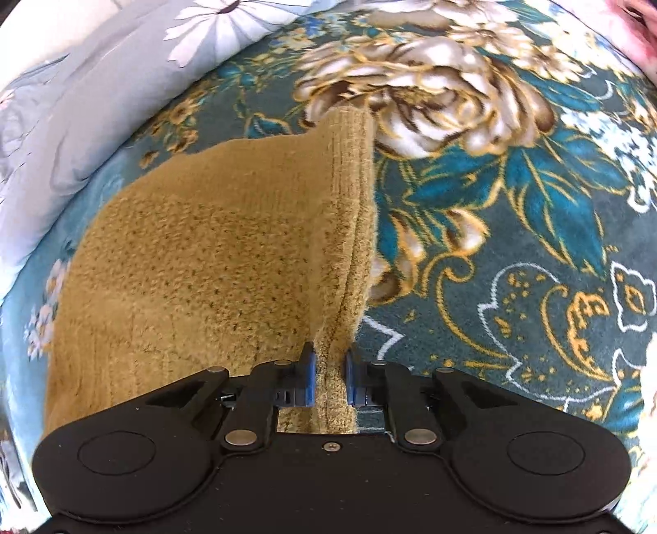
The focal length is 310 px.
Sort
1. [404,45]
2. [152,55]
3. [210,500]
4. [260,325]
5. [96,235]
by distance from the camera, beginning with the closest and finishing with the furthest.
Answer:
1. [210,500]
2. [260,325]
3. [96,235]
4. [404,45]
5. [152,55]

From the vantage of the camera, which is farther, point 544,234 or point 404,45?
point 404,45

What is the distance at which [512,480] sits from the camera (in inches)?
1.53

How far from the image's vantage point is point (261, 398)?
73mm

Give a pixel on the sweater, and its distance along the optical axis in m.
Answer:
(205, 255), 0.159 m

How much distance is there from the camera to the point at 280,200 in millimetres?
160

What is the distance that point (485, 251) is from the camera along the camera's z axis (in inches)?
6.79

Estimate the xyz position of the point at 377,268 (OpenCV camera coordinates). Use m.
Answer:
(0.027, -0.004, 0.187)

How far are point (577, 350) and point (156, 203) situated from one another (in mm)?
284

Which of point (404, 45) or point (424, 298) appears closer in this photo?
point (424, 298)

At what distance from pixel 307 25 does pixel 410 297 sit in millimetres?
338

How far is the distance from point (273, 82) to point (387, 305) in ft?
0.799

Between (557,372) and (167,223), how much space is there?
25.6 centimetres

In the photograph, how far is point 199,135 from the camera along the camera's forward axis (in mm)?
266

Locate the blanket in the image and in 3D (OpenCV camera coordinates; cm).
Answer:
[513,247], at (11.3, -1.8, 16.8)

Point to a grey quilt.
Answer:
(82,103)

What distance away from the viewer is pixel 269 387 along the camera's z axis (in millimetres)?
80

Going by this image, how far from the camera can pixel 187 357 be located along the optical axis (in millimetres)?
148

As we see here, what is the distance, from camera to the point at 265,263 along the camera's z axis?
6.07 inches

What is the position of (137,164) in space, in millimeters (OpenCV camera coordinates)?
(-231, -131, 288)
